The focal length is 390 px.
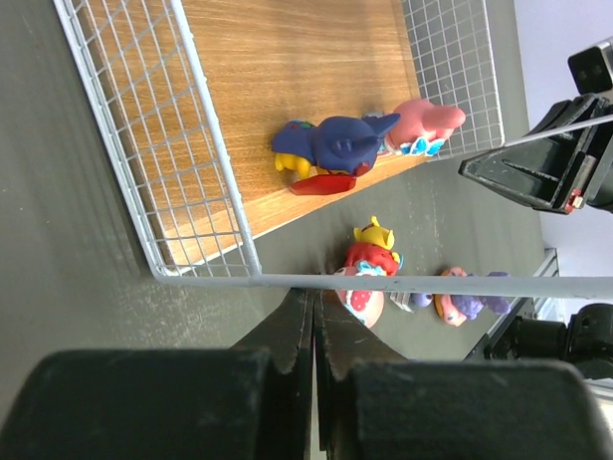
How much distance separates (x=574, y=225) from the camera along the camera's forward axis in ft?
2.420

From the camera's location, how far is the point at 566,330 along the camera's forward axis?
19.87 inches

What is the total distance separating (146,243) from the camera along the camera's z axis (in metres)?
0.188

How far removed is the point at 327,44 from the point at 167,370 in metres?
0.290

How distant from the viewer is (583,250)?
0.741 meters

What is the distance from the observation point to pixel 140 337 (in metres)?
0.188

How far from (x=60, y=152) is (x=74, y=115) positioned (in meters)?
0.018

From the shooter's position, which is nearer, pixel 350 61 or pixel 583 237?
pixel 350 61

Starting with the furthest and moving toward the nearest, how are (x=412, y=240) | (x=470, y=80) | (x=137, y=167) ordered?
(x=470, y=80), (x=412, y=240), (x=137, y=167)

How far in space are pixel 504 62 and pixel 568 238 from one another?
0.376 m

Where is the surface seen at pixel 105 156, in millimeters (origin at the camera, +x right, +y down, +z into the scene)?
(-93, -34, 181)

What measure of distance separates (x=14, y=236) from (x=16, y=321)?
34 millimetres

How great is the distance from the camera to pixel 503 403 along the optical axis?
31 mm

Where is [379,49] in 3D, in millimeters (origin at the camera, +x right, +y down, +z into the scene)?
(62, -154, 330)

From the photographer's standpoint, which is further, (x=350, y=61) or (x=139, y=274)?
(x=350, y=61)

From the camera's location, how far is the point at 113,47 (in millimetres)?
176

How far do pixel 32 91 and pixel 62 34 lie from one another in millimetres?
30

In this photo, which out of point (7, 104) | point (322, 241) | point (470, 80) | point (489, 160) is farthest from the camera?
point (470, 80)

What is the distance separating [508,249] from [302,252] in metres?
0.438

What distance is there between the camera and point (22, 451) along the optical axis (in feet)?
0.097

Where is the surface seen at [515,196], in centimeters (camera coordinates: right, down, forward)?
(18.7, -3.0, 34.2)

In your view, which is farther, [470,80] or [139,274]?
[470,80]

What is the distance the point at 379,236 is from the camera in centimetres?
28.4
